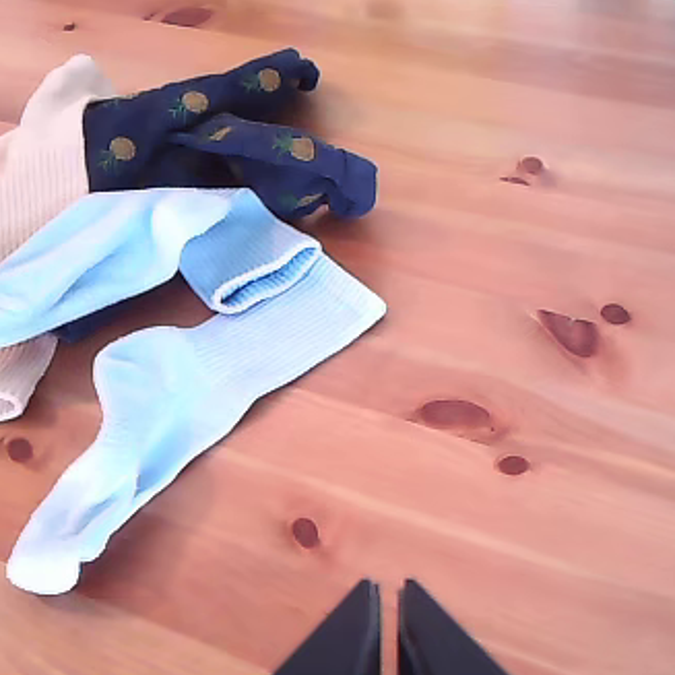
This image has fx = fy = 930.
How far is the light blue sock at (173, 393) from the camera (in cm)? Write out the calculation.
Actual size ≈ 20.8 cm
Edge pixels: (27, 522), (328, 258)
Apparent size = √((328 - 27)² + (522 - 258)²) = 400 px
Distance from the camera = focal length · actual size / apparent size = 930 · 20.8 / 400 = 48.4 cm
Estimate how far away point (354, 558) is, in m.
0.414
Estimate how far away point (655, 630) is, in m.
0.380
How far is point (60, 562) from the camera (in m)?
0.392
